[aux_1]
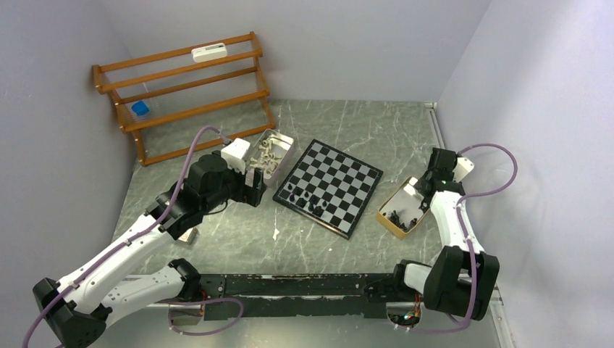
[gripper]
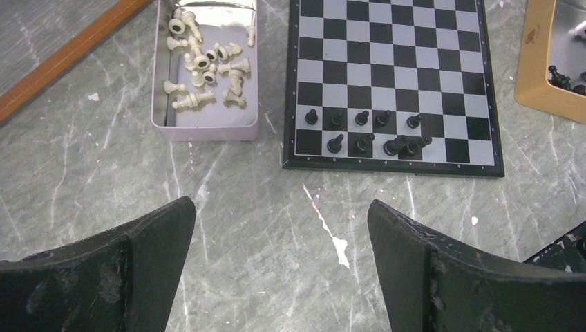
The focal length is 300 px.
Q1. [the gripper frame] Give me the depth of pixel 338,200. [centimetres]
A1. 37

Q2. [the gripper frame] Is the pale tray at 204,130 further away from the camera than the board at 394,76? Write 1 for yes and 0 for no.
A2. 0

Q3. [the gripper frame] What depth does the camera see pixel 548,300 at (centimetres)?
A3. 5

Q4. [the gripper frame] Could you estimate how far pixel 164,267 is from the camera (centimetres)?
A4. 11

